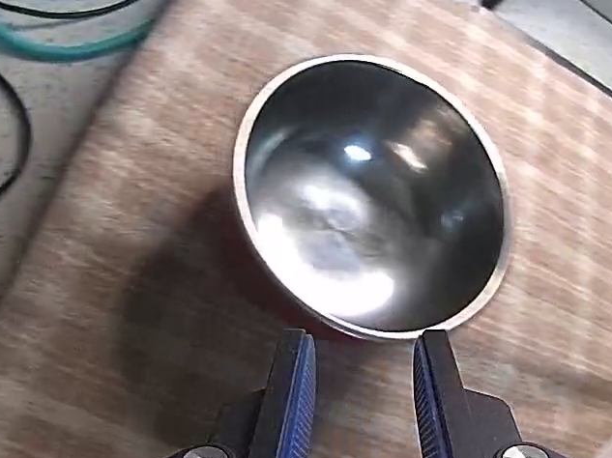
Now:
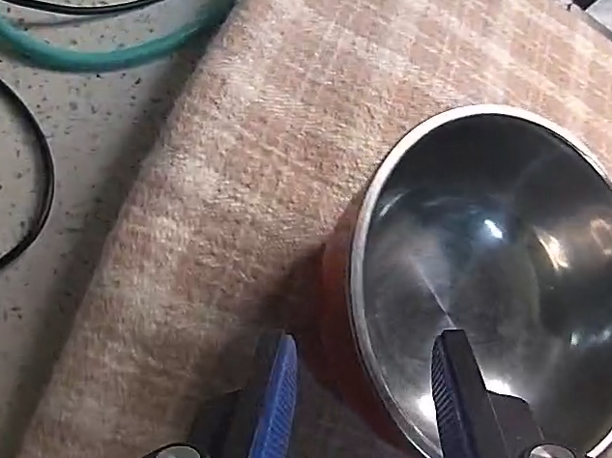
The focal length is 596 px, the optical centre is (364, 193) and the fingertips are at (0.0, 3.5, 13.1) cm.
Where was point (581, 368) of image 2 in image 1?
[453, 264]
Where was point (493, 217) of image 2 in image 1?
[364, 142]
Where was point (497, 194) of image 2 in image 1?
[365, 123]
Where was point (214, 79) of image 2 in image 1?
[152, 54]
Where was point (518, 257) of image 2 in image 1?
[387, 177]
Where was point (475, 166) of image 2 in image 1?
[344, 103]
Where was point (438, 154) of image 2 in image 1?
[312, 97]
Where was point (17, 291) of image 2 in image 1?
[0, 222]
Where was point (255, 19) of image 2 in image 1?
[186, 12]
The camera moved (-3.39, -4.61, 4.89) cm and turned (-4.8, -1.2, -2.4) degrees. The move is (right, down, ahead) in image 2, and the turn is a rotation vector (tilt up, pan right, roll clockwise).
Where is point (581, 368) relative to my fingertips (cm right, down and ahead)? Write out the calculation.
Same point in image 1: (453, 264)
Lens distortion: too large to triangulate
Depth by eye: about 17.3 cm
Right of the camera: about 6.8 cm
Down from the camera: about 5.5 cm
From the fingertips = (right, down, depth) - fingertips = (6.8, 5.5, 17.3) - (0.0, 3.5, 13.1) = (6.8, 2.0, 4.2) cm
Would closing now pinch that exact spot? no
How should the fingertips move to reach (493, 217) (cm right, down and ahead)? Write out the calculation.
Same point in image 1: (364, 142)
Lens distortion: small
Without the rotation = (364, 142) rotated by (4.8, 1.2, 2.4) degrees = (380, 92)
Disparity in y = 92 - 217 = -125 px
Pixels from centre = 92 - 193 = -101 px
Depth = (focal length * move down - pixels from centre * move ahead) / disparity = (596 * (-4.61) - (-101) * 4.89) / (-125) = (-2747.56 - (-493.89)) / (-125) = -2253.67 / (-125) = 18.0 cm
Right of the camera = (x - centre x) * depth / focal length = (493 - 364) * 18.0 / 596 = 3.9 cm
Down from the camera = (y - centre y) * depth / focal length = (217 - 193) * 18.0 / 596 = 0.7 cm
From the fingertips = (right, down, depth) - fingertips = (3.9, 0.7, 18.0) - (0.0, 3.5, 13.1) = (3.9, -2.8, 4.9) cm
Would closing now pinch that exact spot? no
